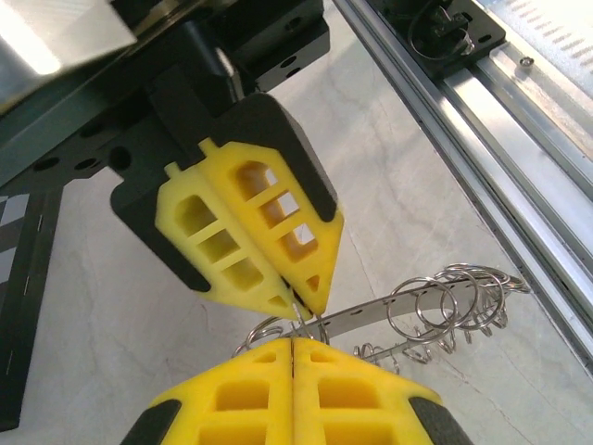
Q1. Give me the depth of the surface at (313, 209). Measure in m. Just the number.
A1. 0.098

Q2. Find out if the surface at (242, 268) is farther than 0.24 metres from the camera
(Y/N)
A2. N

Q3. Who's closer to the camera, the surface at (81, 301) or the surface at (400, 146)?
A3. surface at (400, 146)

